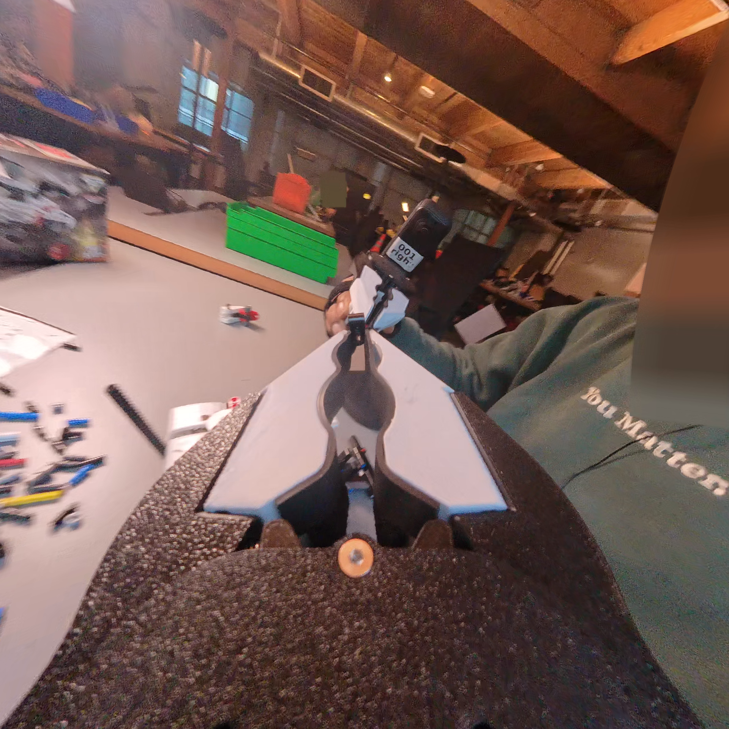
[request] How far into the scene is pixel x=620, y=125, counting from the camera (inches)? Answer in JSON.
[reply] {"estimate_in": 136.9}
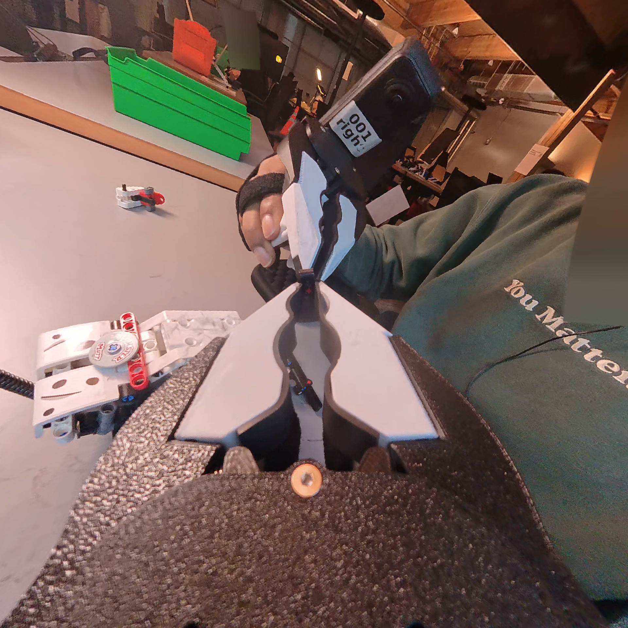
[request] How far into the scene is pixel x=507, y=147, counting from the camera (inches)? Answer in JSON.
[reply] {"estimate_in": 193.9}
